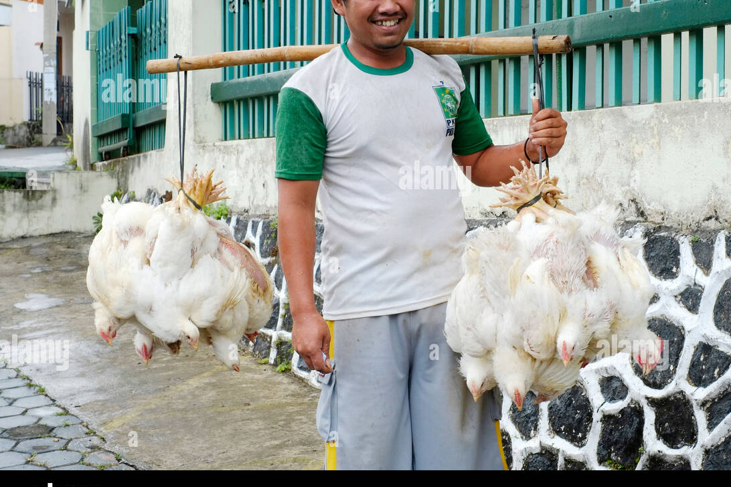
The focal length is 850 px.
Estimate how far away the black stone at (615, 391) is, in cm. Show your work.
Endpoints: (600, 389), (628, 389)
Physical size ≈ 12.5 cm
Size in pixels = 628 - 600 = 28 px
Depth = focal length * physical size / size in pixels = 850 * 12.5 / 28 = 379.5 cm
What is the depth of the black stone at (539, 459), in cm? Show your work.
Endpoints: (523, 460), (557, 460)
Physical size ≈ 16.4 cm
Size in pixels = 557 - 523 = 34 px
Depth = focal length * physical size / size in pixels = 850 * 16.4 / 34 = 410.0 cm
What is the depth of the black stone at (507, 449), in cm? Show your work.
Endpoints: (505, 430), (509, 469)
Physical size ≈ 19.5 cm
Size in pixels = sqrt((509 - 505)^2 + (469 - 430)^2) = 39 px
Depth = focal length * physical size / size in pixels = 850 * 19.5 / 39 = 425.0 cm
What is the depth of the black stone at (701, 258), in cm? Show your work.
Endpoints: (705, 239), (705, 274)
Physical size ≈ 14.9 cm
Size in pixels = 274 - 239 = 35 px
Depth = focal length * physical size / size in pixels = 850 * 14.9 / 35 = 361.9 cm
